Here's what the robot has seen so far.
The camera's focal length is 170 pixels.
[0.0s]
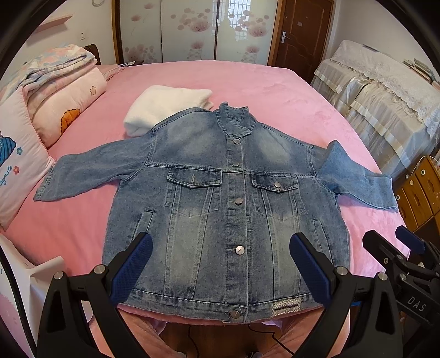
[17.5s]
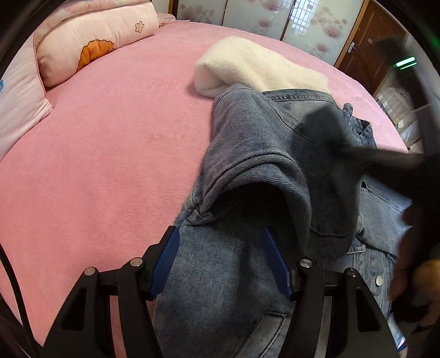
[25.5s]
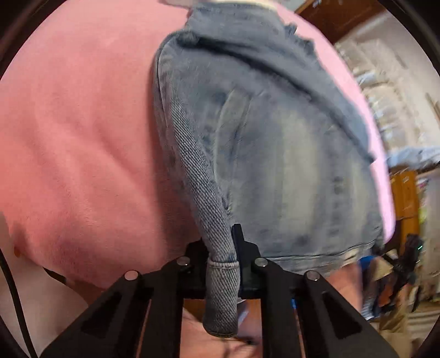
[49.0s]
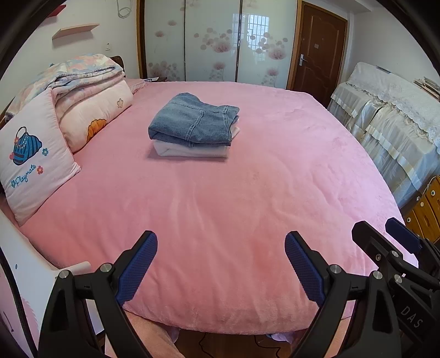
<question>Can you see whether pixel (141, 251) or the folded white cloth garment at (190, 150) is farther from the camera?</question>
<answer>the folded white cloth garment at (190, 150)</answer>
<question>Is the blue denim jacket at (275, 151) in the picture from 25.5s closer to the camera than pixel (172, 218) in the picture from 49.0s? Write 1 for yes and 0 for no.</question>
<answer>1</answer>
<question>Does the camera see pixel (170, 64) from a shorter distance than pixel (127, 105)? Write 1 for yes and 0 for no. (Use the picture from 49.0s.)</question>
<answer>0</answer>
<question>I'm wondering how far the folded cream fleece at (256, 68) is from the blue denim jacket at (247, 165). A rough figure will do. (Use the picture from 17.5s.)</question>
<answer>around 23 centimeters</answer>
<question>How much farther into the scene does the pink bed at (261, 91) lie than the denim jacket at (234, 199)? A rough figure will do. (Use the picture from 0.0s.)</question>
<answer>around 42 centimeters</answer>
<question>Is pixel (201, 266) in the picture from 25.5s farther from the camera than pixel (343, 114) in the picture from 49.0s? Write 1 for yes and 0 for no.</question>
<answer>0</answer>
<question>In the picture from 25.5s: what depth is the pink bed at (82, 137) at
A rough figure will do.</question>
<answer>around 9 centimeters</answer>
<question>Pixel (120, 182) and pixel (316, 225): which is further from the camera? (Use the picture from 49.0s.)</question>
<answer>pixel (120, 182)</answer>
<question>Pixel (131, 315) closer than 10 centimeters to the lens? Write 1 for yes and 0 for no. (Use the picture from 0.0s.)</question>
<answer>0</answer>
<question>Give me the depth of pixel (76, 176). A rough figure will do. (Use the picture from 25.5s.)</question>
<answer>around 8 centimeters</answer>
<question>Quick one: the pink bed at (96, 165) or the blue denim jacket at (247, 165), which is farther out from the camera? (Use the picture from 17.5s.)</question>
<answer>the pink bed</answer>
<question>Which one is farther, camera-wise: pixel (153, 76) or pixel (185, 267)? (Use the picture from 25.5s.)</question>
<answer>pixel (153, 76)</answer>
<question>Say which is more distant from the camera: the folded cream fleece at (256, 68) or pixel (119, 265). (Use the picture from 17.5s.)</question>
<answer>the folded cream fleece at (256, 68)</answer>
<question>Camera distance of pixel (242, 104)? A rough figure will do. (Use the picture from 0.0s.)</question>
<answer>around 65 centimeters</answer>
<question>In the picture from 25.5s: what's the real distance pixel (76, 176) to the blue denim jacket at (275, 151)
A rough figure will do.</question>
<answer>around 17 centimeters</answer>
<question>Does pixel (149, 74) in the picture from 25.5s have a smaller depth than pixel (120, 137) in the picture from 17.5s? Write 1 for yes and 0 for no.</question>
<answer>1</answer>
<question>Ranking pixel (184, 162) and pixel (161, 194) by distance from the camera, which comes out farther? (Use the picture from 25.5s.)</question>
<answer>pixel (161, 194)</answer>
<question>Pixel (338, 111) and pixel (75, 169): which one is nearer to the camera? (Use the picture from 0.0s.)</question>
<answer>pixel (75, 169)</answer>
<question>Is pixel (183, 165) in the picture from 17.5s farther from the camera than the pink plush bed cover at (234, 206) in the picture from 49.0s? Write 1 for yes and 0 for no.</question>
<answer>0</answer>
